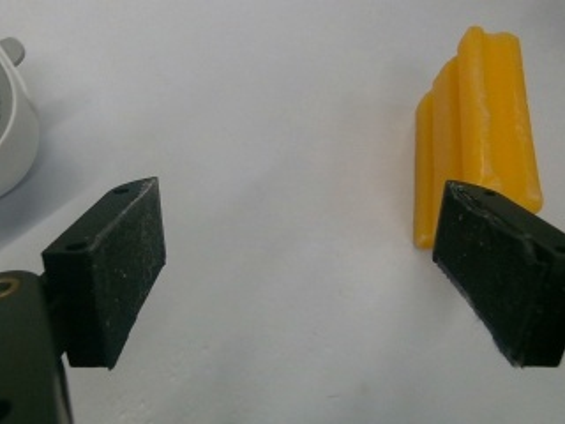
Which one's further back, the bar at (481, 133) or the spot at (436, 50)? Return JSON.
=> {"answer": "spot at (436, 50)"}
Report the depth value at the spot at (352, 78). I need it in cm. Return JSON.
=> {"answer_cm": 27.7}
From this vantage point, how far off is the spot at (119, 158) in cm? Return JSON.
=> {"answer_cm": 23.2}
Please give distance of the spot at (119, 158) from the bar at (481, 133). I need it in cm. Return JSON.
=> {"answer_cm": 20.0}
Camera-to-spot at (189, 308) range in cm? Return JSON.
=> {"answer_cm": 20.0}
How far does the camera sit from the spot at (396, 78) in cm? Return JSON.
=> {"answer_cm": 28.1}
